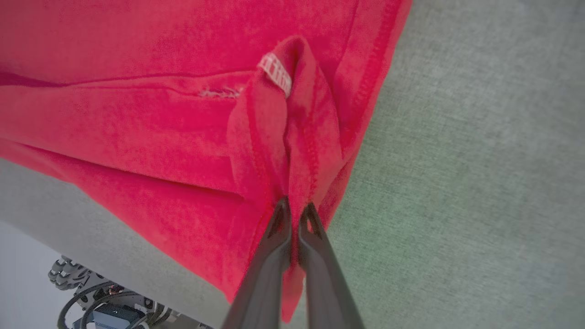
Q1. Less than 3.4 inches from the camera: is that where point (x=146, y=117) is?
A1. No

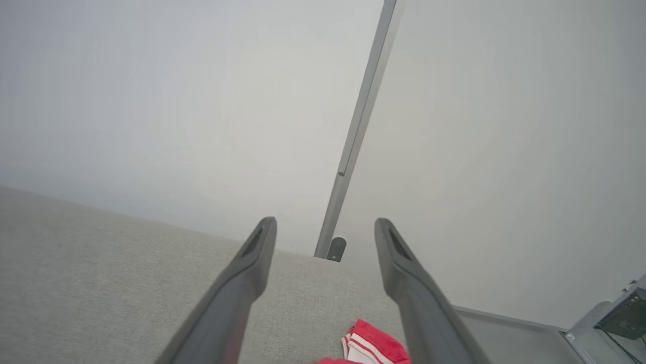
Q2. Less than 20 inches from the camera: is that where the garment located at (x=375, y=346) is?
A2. Yes

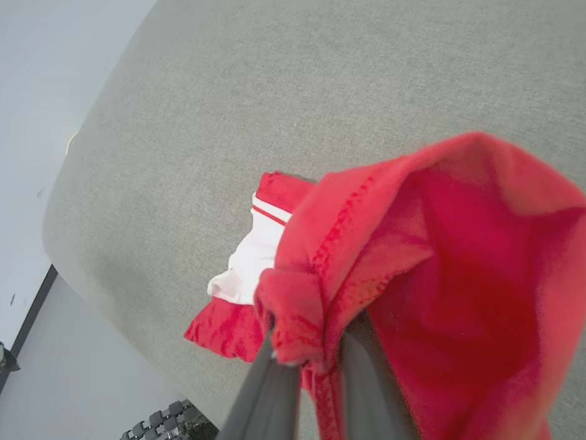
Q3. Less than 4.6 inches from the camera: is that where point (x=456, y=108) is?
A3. No

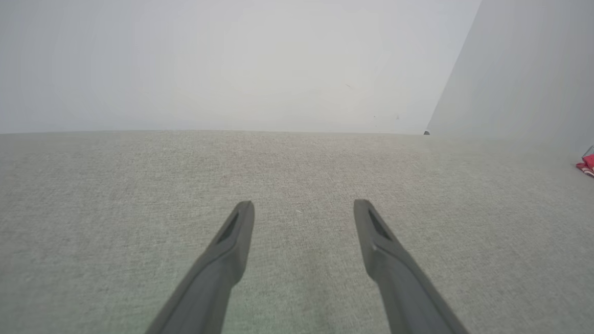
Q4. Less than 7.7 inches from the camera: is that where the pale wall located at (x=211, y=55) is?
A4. No

